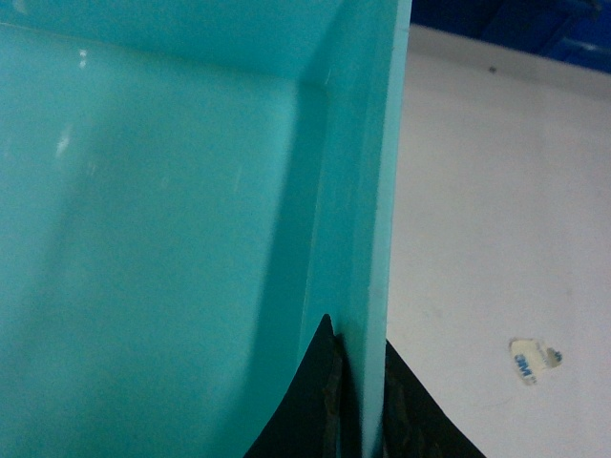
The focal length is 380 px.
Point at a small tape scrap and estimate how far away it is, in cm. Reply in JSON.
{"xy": [534, 359], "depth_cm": 23.9}
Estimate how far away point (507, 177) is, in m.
0.291
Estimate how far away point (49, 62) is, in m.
0.201
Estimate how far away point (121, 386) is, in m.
0.158
